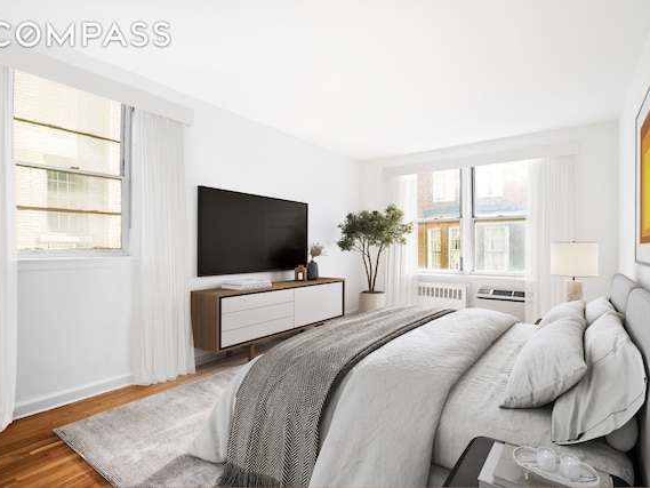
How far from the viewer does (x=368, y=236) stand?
204 inches

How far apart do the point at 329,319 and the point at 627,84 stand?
3.68 m

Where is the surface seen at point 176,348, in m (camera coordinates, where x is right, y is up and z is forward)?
(-1.27, -0.89, 3.29)

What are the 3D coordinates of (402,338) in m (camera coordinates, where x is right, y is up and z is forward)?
(0.42, -0.52, 2.06)

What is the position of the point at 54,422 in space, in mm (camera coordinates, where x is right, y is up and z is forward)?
(-1719, -1133, 2449)

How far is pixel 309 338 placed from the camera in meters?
2.08

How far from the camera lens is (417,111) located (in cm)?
388

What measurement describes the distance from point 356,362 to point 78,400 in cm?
227

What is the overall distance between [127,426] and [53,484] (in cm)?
52

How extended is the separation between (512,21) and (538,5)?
0.17m

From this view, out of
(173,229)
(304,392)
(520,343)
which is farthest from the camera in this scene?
(173,229)

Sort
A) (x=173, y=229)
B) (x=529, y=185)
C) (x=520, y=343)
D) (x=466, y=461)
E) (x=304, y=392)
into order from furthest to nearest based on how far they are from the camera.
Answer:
(x=529, y=185) → (x=173, y=229) → (x=520, y=343) → (x=304, y=392) → (x=466, y=461)

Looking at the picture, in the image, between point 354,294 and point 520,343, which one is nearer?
point 520,343

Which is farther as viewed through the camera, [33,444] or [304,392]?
[33,444]

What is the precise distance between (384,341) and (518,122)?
341 centimetres

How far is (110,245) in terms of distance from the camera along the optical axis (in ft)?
10.2

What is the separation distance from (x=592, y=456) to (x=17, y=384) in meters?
3.16

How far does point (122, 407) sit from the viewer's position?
8.59 ft

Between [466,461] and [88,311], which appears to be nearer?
[466,461]

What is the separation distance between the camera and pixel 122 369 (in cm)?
307

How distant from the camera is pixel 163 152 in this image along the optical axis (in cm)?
326

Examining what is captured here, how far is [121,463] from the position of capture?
1.95 m

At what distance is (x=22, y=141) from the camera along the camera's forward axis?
8.65ft
